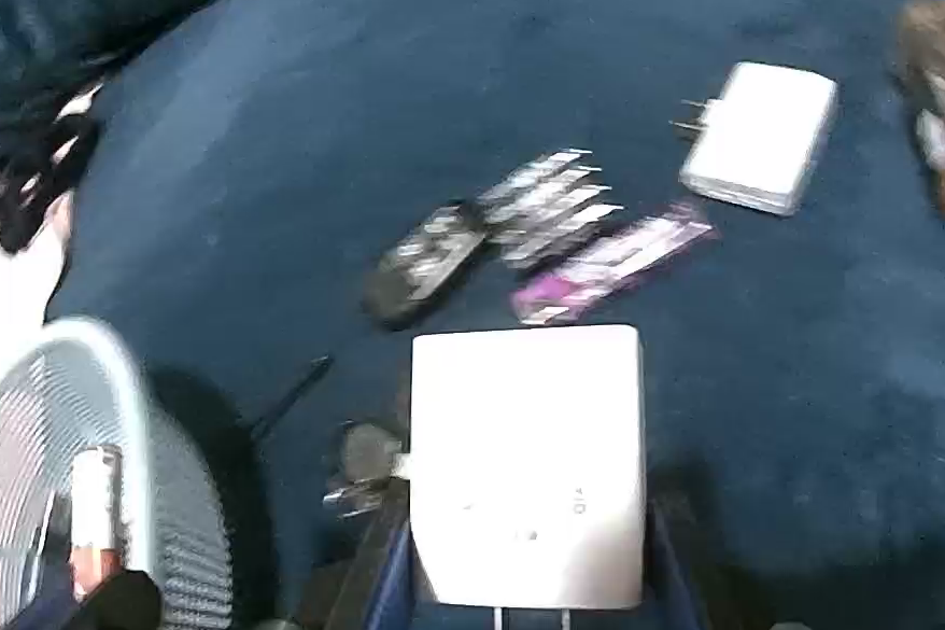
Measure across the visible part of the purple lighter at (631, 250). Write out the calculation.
Physical span ≈ 7.9 cm
Opposite edges: (520, 320), (695, 211)
Span in the image = √((695 − 520)² + (320 − 211)²) = 206 px
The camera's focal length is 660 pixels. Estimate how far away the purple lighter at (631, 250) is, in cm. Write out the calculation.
Distance = focal length × physical span ÷ span in the image = 660 × 7.9 ÷ 206 = 25.3 cm
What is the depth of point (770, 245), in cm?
22.9
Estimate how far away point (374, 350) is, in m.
0.281
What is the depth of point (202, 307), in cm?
34.2
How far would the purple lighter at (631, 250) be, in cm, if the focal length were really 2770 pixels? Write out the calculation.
Distance = focal length × physical span ÷ span in the image = 2770 × 7.9 ÷ 206 = 106.2 cm
